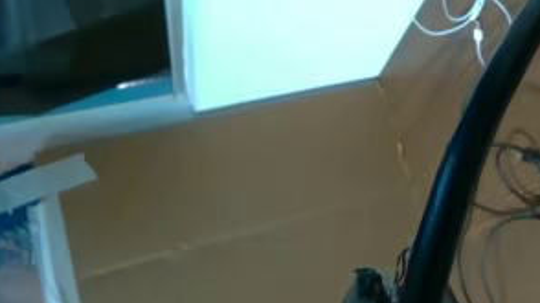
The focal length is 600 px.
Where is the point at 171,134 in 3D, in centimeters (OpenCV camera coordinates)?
(-15.9, -3.0, 106.2)

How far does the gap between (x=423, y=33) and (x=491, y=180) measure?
26.0 cm

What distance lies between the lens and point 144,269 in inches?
38.94

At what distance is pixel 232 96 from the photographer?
1067mm

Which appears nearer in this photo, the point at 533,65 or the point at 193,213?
the point at 533,65

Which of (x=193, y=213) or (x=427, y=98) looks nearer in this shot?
(x=427, y=98)

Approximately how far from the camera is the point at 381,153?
1.086 m

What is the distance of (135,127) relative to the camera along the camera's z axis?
1.061 metres

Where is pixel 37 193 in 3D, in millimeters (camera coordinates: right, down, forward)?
(-350, 62, 1016)

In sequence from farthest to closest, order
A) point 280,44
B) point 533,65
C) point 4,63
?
point 4,63, point 280,44, point 533,65

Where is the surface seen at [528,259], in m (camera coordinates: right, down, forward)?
(0.343, 0.146, 0.757)

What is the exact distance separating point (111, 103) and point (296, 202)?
1.159ft

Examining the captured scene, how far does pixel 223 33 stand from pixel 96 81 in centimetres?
29.6

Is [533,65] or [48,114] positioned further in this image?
[48,114]

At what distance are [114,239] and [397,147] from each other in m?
0.500

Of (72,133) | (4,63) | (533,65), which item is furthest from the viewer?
(72,133)

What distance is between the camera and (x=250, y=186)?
1.044m

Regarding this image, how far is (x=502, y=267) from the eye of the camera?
2.721ft

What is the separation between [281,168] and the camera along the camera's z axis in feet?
3.475

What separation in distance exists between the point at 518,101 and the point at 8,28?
2.354 feet

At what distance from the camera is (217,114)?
3.550ft

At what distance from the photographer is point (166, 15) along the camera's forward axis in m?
0.829

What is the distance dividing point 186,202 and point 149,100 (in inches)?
7.47
